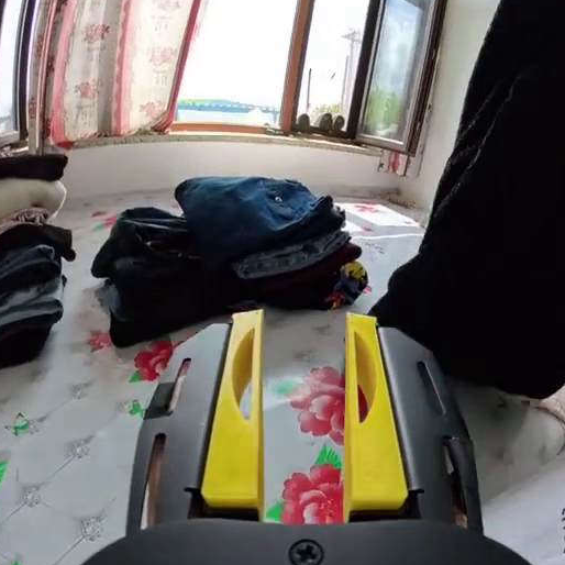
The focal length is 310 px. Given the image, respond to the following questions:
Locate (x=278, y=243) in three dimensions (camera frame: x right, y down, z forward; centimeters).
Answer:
(-1.0, -9.7, 76.1)

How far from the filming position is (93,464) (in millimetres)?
415

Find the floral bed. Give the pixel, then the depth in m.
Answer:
(58,461), 0.405 m

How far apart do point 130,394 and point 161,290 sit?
0.248 m

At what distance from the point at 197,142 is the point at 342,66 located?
1.293m

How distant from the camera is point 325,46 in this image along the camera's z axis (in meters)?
1.936

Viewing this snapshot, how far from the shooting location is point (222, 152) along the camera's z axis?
6.012 feet

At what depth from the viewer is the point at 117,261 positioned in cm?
69.9

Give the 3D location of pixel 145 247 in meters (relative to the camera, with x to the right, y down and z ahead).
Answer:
(-0.322, -0.086, 0.694)

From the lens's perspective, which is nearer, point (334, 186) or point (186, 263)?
point (186, 263)

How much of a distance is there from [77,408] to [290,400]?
437 millimetres

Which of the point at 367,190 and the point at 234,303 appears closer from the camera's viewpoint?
the point at 234,303

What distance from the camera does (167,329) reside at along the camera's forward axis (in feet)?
2.367

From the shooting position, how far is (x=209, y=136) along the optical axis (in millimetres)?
1747

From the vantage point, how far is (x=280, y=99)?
79.31 inches

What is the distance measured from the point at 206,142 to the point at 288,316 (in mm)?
1414

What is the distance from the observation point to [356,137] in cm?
231.0

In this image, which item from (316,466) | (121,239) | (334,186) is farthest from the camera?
(334,186)
